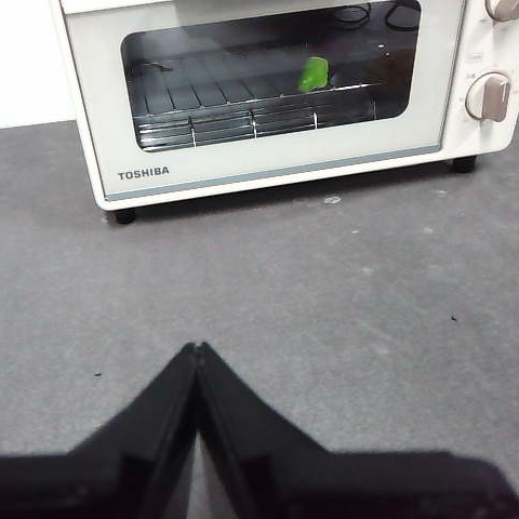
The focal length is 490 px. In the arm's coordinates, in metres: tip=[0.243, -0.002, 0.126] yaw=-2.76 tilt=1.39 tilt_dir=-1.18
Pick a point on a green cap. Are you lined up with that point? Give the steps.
Green cap: pixel (315, 74)
Spot straight below the gripper: below the picture
Gap right in the picture ≈ 0.093 m
Gap up in the picture ≈ 0.311 m
Picture right, in the arm's axes = (cos(yaw), sin(yaw)) = (cos(-2.76), sin(-2.76)) = (-0.928, -0.372)
Picture up, in the arm's axes = (-sin(yaw), cos(yaw)) = (0.372, -0.928)
Move = gap right × picture right + gap up × picture up = 0.093 × (-0.928, -0.372) + 0.311 × (0.372, -0.928) = (0.029, -0.323) m
Goal = tip + move = (0.243, -0.002) + (0.029, -0.323) = (0.272, -0.325) m
Distance to move = √(0.029² + (-0.323)²) = 0.324 m
Lined up (within 0.02 m)? 0.324 ≥ 0.02, so no
